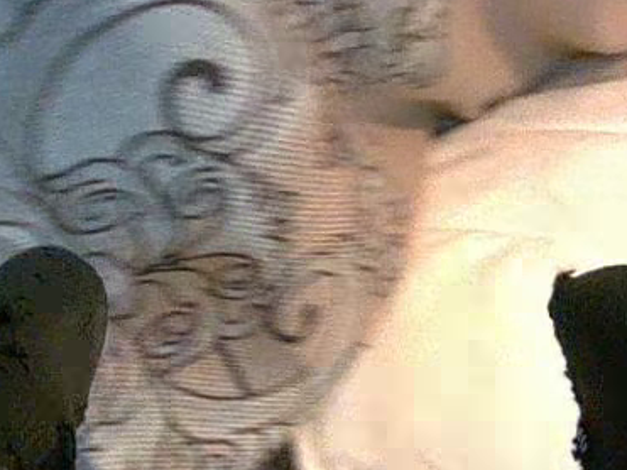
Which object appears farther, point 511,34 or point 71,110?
point 511,34

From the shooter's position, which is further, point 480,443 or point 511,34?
point 511,34

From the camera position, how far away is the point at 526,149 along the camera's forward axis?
352mm

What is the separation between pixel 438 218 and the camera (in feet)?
1.016

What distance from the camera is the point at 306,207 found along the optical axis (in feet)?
0.694

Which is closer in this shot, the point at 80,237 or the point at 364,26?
the point at 80,237

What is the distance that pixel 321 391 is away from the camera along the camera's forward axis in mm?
258

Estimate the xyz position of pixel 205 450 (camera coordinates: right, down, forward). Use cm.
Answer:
(-3.5, 7.0, 22.3)

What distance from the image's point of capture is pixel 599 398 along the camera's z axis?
0.093 metres

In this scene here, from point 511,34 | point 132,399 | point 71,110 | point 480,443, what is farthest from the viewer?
point 511,34

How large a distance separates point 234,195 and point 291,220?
0.095 ft

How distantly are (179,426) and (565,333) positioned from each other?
0.464 feet

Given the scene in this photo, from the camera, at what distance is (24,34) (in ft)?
0.438

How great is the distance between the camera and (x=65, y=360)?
0.083 m

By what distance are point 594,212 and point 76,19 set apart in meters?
0.271

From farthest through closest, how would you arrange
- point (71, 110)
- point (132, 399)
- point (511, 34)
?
point (511, 34), point (132, 399), point (71, 110)

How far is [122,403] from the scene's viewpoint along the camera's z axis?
19.5cm

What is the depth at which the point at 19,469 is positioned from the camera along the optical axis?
0.223 feet

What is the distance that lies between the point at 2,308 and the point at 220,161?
10.3 centimetres

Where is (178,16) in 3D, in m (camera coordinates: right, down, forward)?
(-0.030, -0.048, 0.148)

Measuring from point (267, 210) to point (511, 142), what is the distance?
0.196m

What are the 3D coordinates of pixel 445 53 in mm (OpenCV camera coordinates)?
(57, -80, 305)

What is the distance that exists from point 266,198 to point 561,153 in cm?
21.5
